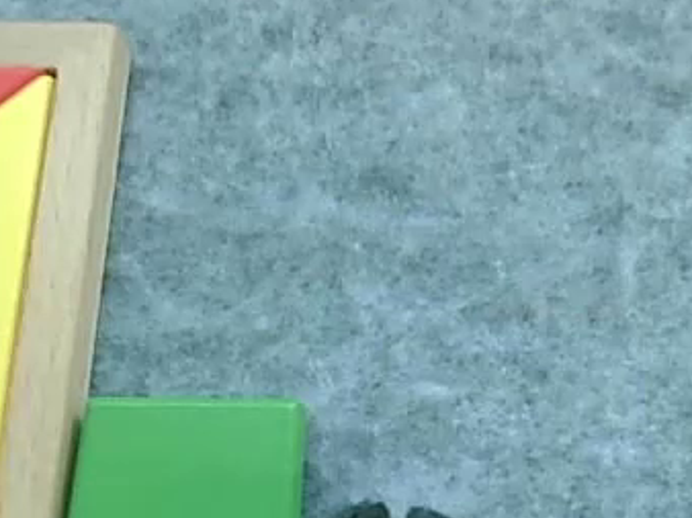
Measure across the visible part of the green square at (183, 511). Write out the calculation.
Physical size ≈ 3.6 cm
Edge pixels: (70, 509), (299, 514)
Size in the image = √((299 - 70)² + (514 - 509)²) = 229 px
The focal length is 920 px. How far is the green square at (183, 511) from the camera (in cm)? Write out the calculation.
Distance = focal length · physical size / size in the image = 920 · 3.6 / 229 = 14.5 cm
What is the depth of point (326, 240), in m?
0.17
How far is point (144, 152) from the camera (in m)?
0.17
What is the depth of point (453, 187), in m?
0.17
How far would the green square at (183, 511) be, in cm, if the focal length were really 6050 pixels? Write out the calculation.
Distance = focal length · physical size / size in the image = 6050 · 3.6 / 229 = 95.1 cm
